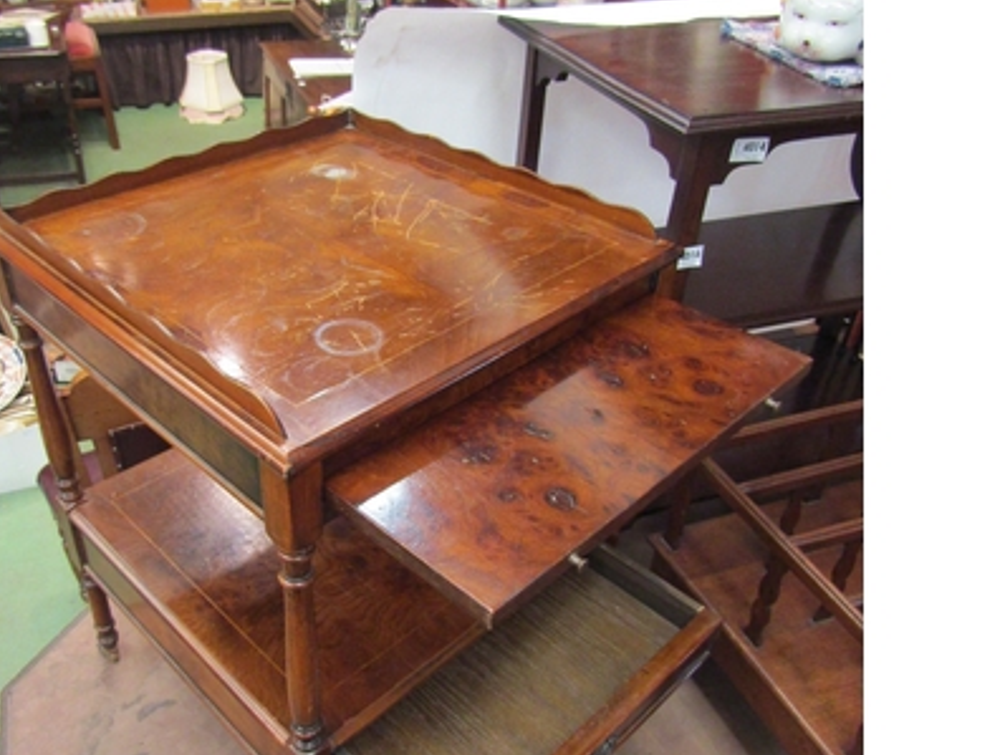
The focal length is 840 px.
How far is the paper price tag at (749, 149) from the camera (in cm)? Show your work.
Endpoints: (729, 152), (769, 150)
Actual span: about 5.4 cm
Span in the image = sqrt((769 - 729)^2 + (152 - 150)^2) = 40 px
Distance from the camera = focal length * actual span / span in the image = 840 * 5.4 / 40 = 113.4 cm
